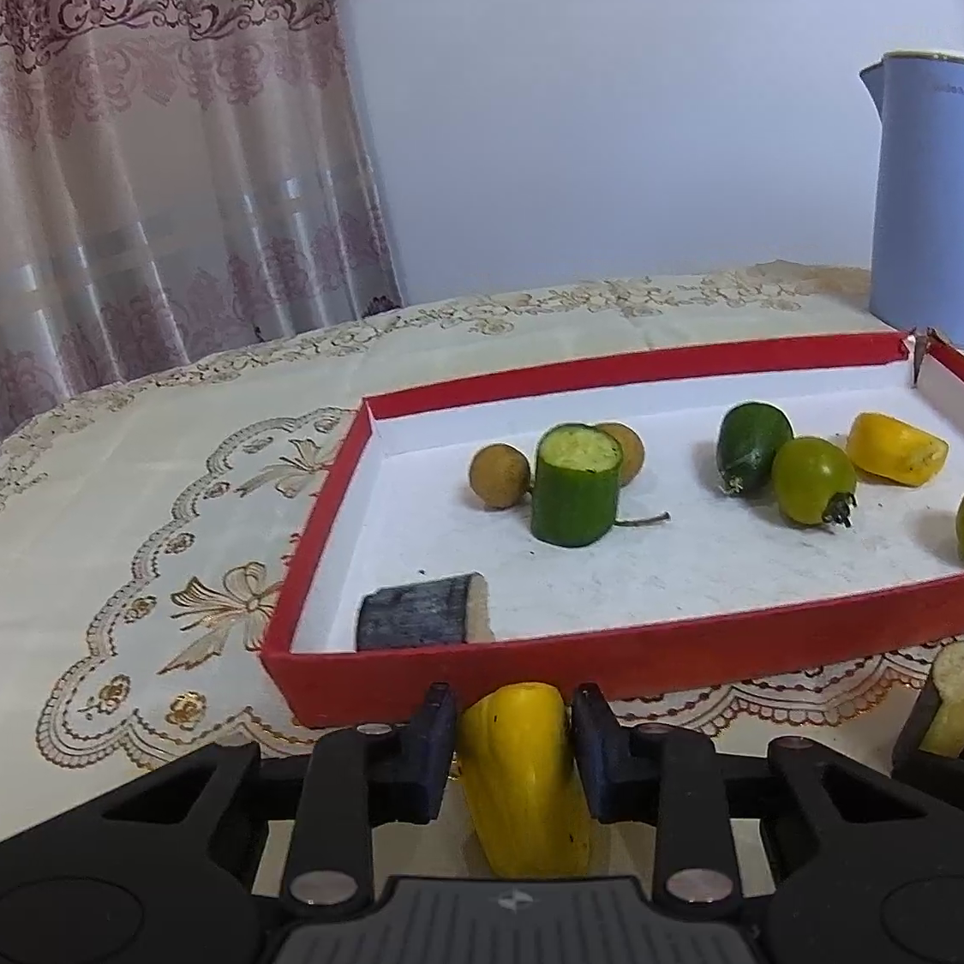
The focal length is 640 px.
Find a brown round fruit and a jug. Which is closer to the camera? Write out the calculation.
Brown round fruit: pixel (501, 476), depth: about 25.7 cm
Jug: pixel (963, 263), depth: about 34.7 cm
Comparison: 25.7 < 34.7
Closer: brown round fruit
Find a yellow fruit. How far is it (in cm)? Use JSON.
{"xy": [892, 448], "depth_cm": 23.7}
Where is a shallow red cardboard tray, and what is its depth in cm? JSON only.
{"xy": [330, 688], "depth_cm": 17.8}
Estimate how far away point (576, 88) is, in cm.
93.7
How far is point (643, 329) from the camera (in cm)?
44.0
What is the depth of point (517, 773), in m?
0.12
